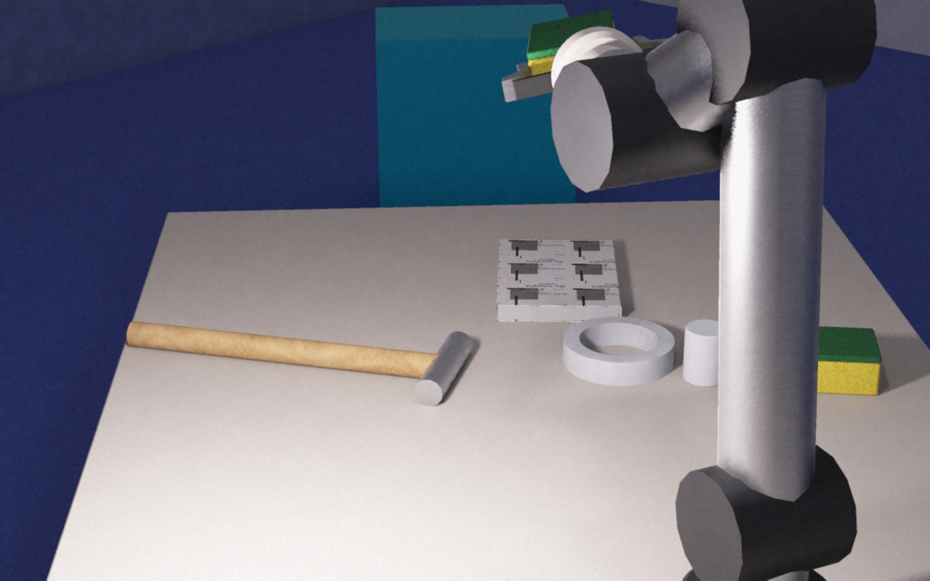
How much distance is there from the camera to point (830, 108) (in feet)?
14.58

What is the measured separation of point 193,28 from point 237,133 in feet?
2.87

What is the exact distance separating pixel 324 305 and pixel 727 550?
28.15 inches

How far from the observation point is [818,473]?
3.676ft

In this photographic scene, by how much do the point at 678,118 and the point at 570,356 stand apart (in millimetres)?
552

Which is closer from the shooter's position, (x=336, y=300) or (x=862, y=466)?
(x=862, y=466)

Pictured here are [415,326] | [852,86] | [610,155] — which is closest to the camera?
[610,155]

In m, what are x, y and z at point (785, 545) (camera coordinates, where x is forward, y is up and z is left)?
(1.099, -0.170, -0.213)

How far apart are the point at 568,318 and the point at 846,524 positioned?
0.60 m

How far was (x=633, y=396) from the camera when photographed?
1.52m

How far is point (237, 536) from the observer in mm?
1301

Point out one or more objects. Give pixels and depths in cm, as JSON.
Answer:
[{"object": "book", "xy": [556, 280], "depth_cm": 173.2}]

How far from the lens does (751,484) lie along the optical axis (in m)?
1.10

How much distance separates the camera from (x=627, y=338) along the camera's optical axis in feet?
5.32

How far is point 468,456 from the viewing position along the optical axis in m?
1.42

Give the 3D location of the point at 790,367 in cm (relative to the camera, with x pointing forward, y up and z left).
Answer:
(107.2, -5.0, -21.1)

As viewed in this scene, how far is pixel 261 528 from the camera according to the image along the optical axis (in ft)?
4.30

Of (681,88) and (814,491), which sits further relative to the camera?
(814,491)
